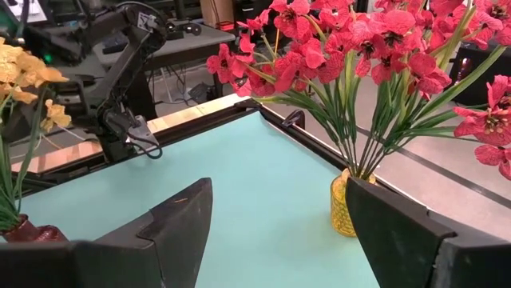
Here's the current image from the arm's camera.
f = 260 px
Query: Does the yellow vase at (339, 214) appear somewhere other than left of the photo's centre?
Result: yes
Query: Of two statements, 'the red vase at (25, 233) is left of the centre' and 'the red vase at (25, 233) is right of the centre', which is true, the first or the second?
Result: the first
Query: To slide the red vase at (25, 233) until it touches the yellow vase at (339, 214), which way, left or right, must the red vase at (25, 233) be pushed as seen in the image?
Result: right
